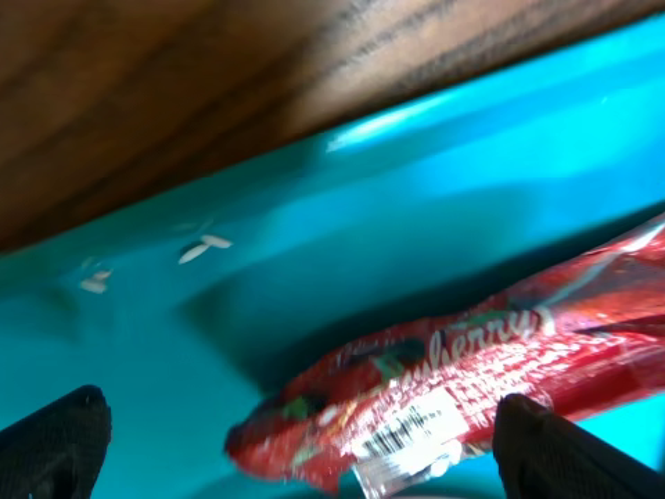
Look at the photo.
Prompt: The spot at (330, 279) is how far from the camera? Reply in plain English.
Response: In camera coordinates, the spot at (330, 279) has a depth of 11 cm.

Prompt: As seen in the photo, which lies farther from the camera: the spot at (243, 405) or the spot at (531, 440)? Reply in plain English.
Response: From the camera's viewpoint, the farther of the spot at (243, 405) and the spot at (531, 440) is the spot at (243, 405).

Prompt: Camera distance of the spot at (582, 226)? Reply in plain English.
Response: The distance from the camera to the spot at (582, 226) is 11 cm.

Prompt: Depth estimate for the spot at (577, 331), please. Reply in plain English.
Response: The depth at the spot at (577, 331) is 10 cm.

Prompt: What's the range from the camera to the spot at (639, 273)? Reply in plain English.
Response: The camera sees the spot at (639, 273) at a depth of 11 cm.

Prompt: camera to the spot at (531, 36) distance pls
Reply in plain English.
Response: The estimated depth of the spot at (531, 36) from the camera is 9 cm.

